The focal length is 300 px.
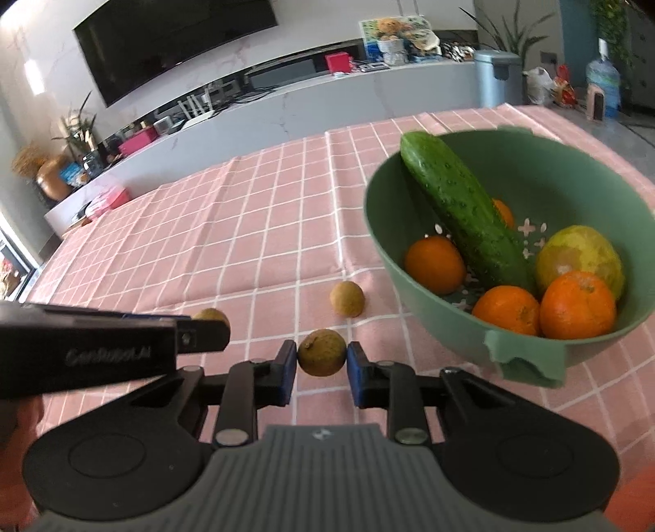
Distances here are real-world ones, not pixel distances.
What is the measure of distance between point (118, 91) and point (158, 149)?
0.551 m

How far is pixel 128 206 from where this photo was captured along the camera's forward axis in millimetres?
540

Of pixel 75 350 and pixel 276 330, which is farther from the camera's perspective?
pixel 276 330

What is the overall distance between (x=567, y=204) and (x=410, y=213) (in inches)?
5.45

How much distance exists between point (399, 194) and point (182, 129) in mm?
1749

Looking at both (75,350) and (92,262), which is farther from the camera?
(92,262)

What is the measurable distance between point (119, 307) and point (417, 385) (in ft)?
1.124

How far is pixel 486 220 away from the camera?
165mm

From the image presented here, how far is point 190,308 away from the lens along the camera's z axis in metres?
0.267

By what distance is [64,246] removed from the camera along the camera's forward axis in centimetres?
55.4

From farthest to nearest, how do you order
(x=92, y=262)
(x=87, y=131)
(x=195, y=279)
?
(x=87, y=131)
(x=92, y=262)
(x=195, y=279)

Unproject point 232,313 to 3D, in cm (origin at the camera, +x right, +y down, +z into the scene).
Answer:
(-7.5, 3.2, 25.0)

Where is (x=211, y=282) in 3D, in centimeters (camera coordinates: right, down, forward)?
(-10.8, 0.7, 28.5)

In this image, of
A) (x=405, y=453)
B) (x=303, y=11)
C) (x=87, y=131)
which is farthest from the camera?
(x=87, y=131)

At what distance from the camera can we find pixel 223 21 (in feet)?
3.890

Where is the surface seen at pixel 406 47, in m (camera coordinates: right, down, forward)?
(0.484, -1.302, 1.349)

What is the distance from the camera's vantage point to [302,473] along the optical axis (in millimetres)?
43

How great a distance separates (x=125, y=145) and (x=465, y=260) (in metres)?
2.199

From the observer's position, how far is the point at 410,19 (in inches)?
48.88

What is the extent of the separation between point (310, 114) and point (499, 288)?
5.261ft

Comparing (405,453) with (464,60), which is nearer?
(405,453)

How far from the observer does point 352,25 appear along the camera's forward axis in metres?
1.316

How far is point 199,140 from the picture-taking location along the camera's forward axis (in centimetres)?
153.8
